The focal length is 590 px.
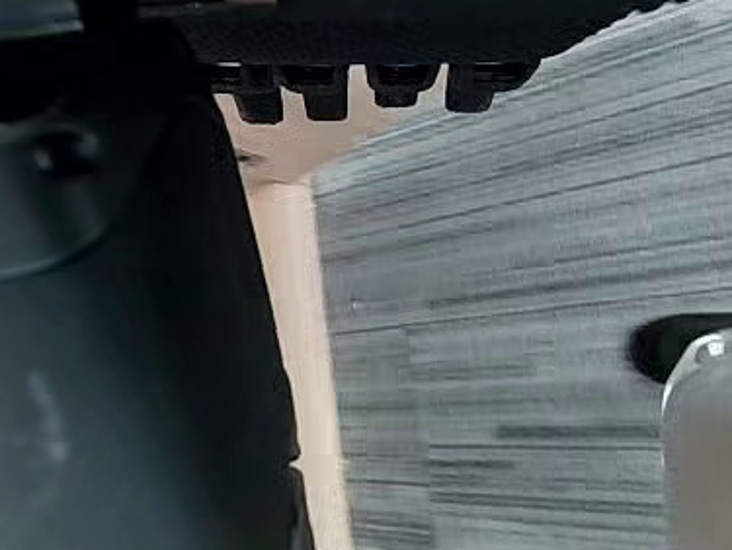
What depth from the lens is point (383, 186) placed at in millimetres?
698

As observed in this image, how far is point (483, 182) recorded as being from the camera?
631 mm

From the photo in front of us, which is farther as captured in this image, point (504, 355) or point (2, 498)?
point (504, 355)

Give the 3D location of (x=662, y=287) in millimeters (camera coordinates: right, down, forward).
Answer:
(274, 11, 541)

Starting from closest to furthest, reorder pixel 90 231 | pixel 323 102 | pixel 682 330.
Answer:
pixel 90 231, pixel 323 102, pixel 682 330

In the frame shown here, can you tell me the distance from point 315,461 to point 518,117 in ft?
1.496

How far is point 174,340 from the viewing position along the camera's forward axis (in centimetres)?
6.0

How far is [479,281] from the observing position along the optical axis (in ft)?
2.089

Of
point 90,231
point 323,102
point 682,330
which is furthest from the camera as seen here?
point 682,330

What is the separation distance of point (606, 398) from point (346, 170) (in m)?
0.389

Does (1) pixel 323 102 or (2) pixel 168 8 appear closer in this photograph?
(2) pixel 168 8

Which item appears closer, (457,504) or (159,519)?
(159,519)

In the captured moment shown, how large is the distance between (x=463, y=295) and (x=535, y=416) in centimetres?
14.4

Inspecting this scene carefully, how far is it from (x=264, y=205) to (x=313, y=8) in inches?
25.74

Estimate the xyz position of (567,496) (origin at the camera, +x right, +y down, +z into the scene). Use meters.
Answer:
(0.198, 0.217, 0.592)

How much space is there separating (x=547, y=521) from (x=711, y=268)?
294mm

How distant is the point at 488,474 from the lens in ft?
2.084

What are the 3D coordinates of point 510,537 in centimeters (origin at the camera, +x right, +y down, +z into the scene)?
(14.9, 27.0, 62.3)

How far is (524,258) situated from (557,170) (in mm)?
95

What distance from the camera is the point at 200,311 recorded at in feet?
0.204

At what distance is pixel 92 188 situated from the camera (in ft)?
0.166

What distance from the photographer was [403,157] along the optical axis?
68.4 cm

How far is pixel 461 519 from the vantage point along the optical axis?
2.137 feet
